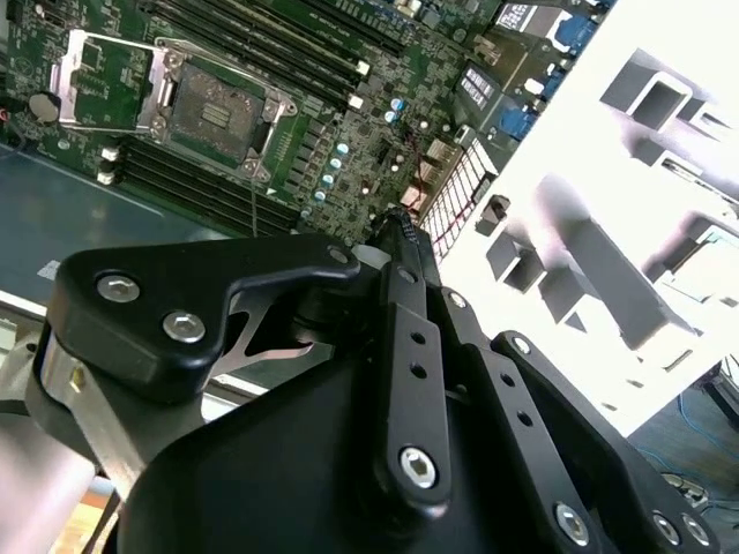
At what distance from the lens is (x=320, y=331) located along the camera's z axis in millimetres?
113

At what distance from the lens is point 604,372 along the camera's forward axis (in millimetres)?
471

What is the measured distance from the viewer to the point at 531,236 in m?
0.386

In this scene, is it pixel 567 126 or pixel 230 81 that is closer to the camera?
pixel 567 126

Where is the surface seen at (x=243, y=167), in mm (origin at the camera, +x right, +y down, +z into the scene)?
(-94, -79, 344)

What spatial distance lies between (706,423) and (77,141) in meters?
2.076

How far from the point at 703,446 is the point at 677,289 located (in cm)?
180.2

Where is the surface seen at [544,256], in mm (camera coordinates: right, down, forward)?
(153, -14, 396)

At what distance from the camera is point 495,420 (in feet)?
0.279

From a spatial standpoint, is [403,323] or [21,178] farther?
[21,178]

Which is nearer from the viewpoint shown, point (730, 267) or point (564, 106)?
point (564, 106)

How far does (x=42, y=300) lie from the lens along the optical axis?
0.246 m

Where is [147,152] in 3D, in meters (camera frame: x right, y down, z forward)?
(-0.166, -0.091, 0.342)

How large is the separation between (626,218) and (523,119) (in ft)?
0.733

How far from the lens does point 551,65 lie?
200 millimetres

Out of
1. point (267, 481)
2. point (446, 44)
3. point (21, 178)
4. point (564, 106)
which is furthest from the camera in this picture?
point (21, 178)

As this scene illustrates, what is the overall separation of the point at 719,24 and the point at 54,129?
47.0 cm

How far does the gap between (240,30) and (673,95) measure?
28.4 centimetres

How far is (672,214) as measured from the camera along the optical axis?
37.0 cm

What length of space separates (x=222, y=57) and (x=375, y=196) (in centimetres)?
14.4

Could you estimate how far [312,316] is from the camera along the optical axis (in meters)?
0.111

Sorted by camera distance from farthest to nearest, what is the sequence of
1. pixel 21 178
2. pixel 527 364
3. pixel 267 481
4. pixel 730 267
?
1. pixel 730 267
2. pixel 21 178
3. pixel 527 364
4. pixel 267 481

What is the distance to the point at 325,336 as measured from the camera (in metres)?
0.114
